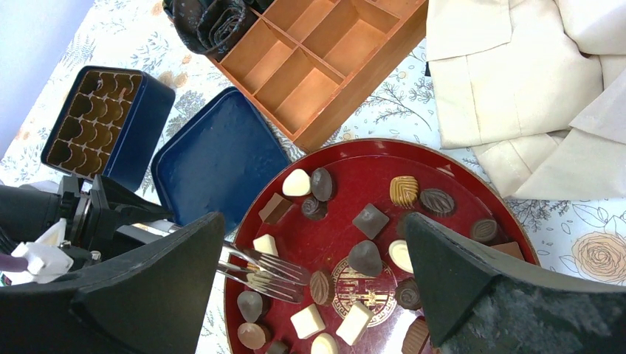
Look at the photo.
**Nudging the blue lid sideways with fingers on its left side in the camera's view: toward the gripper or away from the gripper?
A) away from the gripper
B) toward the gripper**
B) toward the gripper

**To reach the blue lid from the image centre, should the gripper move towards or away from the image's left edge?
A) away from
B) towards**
B) towards

